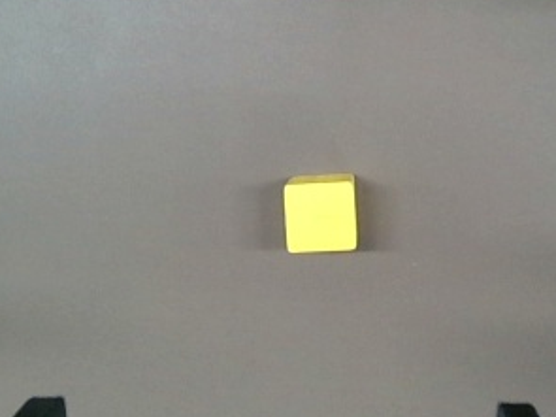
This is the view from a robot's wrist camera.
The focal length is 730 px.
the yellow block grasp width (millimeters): 54
